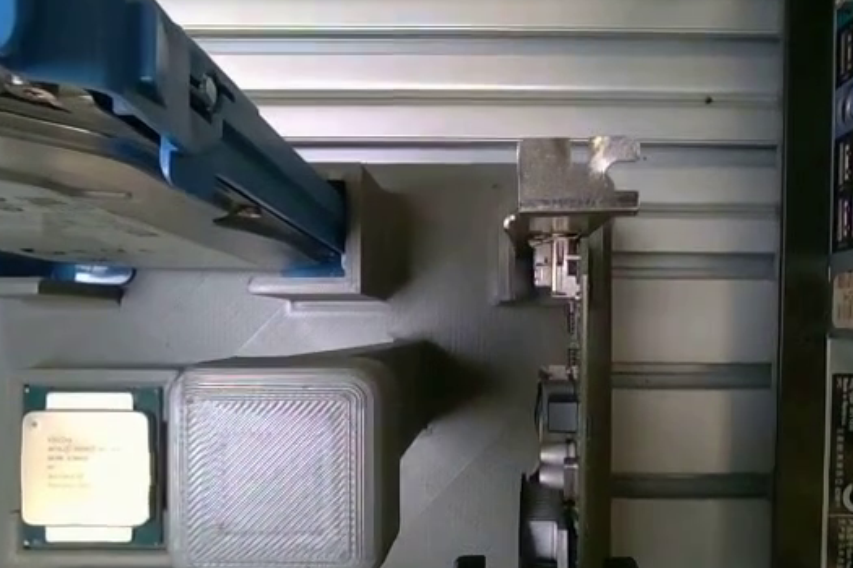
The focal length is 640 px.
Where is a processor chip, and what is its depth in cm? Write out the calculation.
Pixel: (83, 460)
Edges: (21, 469), (151, 469)
Apparent size = 151 - 21 = 130 px
True size ~ 4.2 cm
Depth = focal length * true size / apparent size = 640 * 4.2 / 130 = 20.7 cm
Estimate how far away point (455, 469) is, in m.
0.22
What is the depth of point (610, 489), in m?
0.22
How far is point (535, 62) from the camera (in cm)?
22.5
